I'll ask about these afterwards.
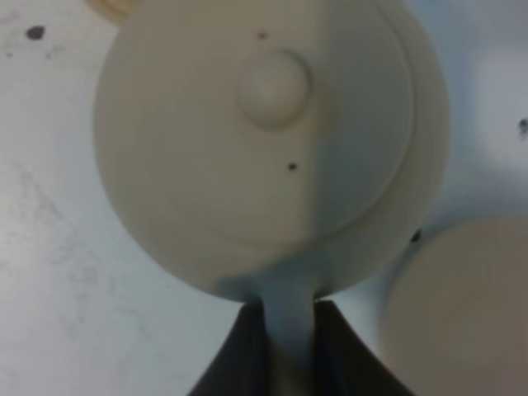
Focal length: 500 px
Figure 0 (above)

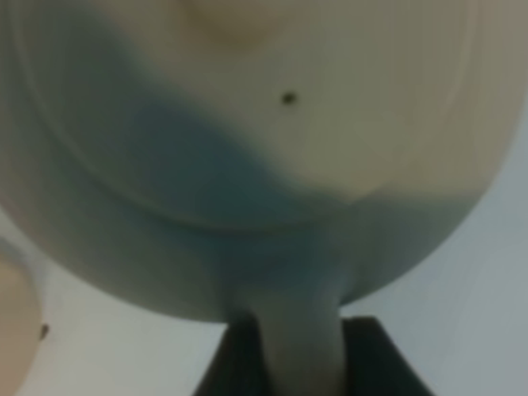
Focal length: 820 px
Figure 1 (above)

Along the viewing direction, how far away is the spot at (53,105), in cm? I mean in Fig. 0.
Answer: 20.3 cm
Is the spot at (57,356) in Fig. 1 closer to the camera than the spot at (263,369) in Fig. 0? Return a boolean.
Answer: False
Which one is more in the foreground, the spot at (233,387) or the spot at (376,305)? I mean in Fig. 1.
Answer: The spot at (233,387)
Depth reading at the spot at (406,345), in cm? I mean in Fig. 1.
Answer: 49.1 cm
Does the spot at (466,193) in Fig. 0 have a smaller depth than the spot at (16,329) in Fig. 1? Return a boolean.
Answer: True
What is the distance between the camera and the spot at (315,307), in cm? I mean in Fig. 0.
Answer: 11.1 cm
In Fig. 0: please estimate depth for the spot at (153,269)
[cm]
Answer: 21.8 cm
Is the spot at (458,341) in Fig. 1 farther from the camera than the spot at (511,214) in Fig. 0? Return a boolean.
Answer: True
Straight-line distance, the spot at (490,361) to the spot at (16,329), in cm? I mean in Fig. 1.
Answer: 27.3 cm
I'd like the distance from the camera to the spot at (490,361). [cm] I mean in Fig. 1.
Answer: 46.2 cm
